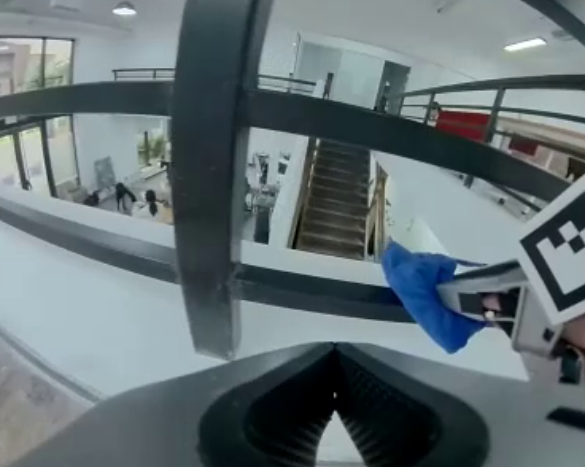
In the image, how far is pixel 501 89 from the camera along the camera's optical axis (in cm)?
117.9

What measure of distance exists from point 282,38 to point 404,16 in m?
3.04

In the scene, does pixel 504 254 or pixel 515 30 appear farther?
pixel 515 30

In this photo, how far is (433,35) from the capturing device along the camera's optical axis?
3.99m

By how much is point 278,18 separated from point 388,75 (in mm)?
3713

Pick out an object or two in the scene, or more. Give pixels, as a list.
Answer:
- cloth (430, 291)
- white ledge (105, 291)
- railing post (224, 84)

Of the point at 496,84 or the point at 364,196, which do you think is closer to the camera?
the point at 496,84

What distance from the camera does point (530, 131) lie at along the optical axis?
3.598 ft

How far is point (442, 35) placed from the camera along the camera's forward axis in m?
3.92

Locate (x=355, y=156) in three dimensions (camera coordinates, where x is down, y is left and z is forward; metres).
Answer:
(-1.776, -1.411, 5.168)

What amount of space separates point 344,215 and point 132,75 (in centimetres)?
727.1

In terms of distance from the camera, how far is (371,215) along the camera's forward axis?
4.40 m

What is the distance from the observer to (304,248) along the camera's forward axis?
4206 millimetres

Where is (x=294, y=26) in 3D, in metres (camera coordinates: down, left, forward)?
(-4.991, 0.116, 4.661)

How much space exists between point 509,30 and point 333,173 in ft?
17.62

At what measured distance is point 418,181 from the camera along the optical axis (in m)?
2.42

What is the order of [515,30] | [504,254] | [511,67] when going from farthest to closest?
[511,67]
[515,30]
[504,254]

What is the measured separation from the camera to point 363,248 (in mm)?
4215
